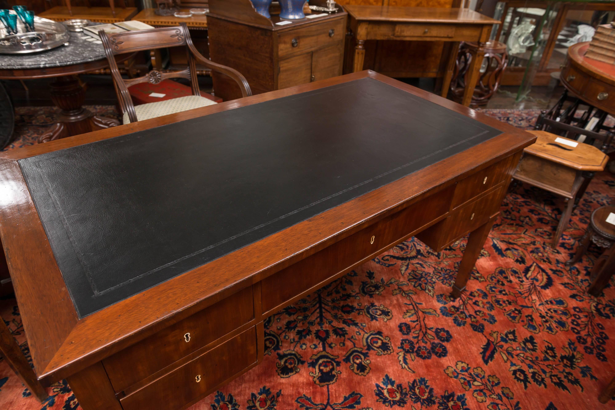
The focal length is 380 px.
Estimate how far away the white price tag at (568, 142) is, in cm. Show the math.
Edges: (555, 139), (577, 145)
Real size ≈ 15.4 cm
Size in pixels = √((577 - 555)² + (145 - 139)²) = 23 px
Depth = focal length × real size / size in pixels = 380 × 15.4 / 23 = 254.4 cm
